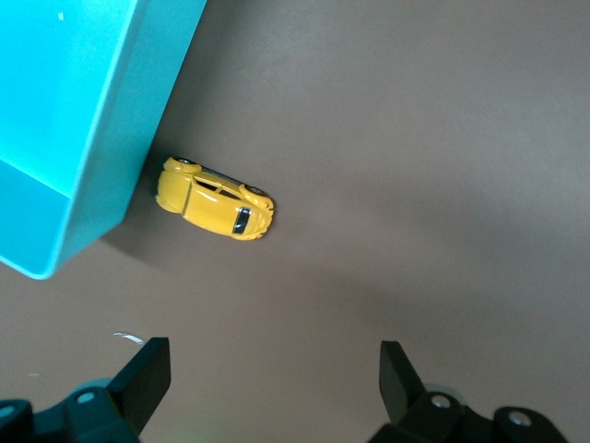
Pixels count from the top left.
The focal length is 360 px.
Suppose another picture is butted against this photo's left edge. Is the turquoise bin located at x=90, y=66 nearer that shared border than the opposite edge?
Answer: Yes.
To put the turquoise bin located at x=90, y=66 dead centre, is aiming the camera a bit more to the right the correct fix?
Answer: No.
